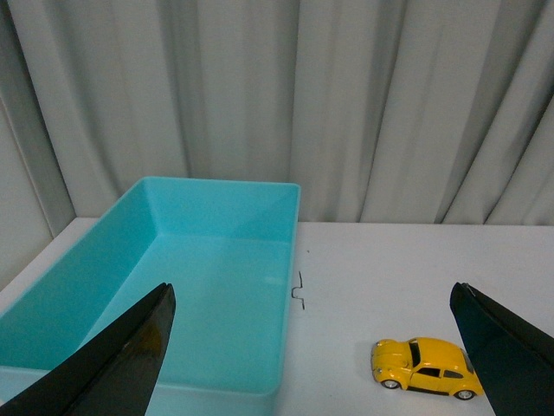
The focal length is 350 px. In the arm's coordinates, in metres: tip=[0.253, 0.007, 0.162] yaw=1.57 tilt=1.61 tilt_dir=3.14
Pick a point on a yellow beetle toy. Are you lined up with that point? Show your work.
Yellow beetle toy: pixel (427, 367)
Going straight down, the gripper lands: below the picture
Offset right in the picture ≈ 0.138 m
Offset up in the picture ≈ 0.137 m
Picture right, in the arm's axes = (cos(yaw), sin(yaw)) = (cos(1.57), sin(1.57)) = (0.001, 1.000)
Picture up, in the arm's axes = (-sin(yaw), cos(yaw)) = (-1.000, 0.001)
Move = offset right * picture right + offset up * picture up = 0.138 * (0.001, 1.000) + 0.137 * (-1.000, 0.001) = (-0.137, 0.138) m
Target = tip + move = (0.253, 0.007) + (-0.137, 0.138) = (0.116, 0.145) m
Length of the move = sqrt((-0.137)^2 + 0.138^2) = 0.194 m
Lined up (within 0.02 m)? 0.194 >= 0.02, so no
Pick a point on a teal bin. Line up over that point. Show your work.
Teal bin: pixel (217, 180)
Going straight down, the gripper lands: below the picture
Offset right in the picture ≈ -0.090 m
Offset up in the picture ≈ 0.391 m
Picture right, in the arm's axes = (cos(yaw), sin(yaw)) = (cos(1.57), sin(1.57)) = (0.001, 1.000)
Picture up, in the arm's axes = (-sin(yaw), cos(yaw)) = (-1.000, 0.001)
Move = offset right * picture right + offset up * picture up = -0.090 * (0.001, 1.000) + 0.391 * (-1.000, 0.001) = (-0.391, -0.090) m
Target = tip + move = (0.253, 0.007) + (-0.391, -0.090) = (-0.138, -0.083) m
Length of the move = sqrt((-0.391)^2 + (-0.090)^2) = 0.401 m
Lined up to begin with (within 0.02 m)? 0.401 >= 0.02, so no
